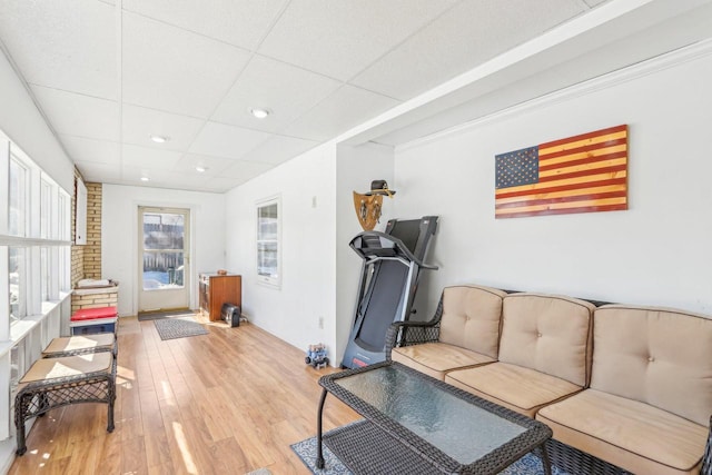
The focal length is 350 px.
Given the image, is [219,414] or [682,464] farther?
[219,414]

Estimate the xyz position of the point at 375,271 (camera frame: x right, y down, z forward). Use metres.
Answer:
(0.20, 0.36, 3.65)

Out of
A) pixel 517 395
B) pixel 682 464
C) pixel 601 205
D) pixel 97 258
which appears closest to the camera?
pixel 682 464

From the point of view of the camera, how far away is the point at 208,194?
22.6 feet

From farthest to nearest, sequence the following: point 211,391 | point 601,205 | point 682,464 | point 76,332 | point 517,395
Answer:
point 76,332, point 211,391, point 601,205, point 517,395, point 682,464

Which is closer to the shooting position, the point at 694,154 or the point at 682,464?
the point at 682,464

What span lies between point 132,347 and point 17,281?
1982mm

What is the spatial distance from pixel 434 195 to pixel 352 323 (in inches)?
61.2

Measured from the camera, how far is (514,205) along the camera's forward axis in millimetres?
2773

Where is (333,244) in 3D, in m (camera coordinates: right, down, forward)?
(-0.23, 0.07, 3.59)

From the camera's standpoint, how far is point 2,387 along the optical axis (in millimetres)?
2051

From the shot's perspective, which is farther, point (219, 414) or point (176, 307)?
point (176, 307)

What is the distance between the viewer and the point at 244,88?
7.91 feet

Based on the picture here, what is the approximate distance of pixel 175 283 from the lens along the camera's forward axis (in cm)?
669

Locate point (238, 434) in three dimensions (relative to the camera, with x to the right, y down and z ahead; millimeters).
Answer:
(-789, 1323, 2371)

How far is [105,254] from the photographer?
235 inches

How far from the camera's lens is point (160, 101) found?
8.52 feet

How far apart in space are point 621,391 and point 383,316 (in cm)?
185

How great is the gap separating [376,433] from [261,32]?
2.39 m

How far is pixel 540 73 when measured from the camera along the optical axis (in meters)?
2.22

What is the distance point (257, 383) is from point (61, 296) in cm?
242

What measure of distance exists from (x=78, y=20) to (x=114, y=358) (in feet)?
7.74

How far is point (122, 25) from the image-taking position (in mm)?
1707
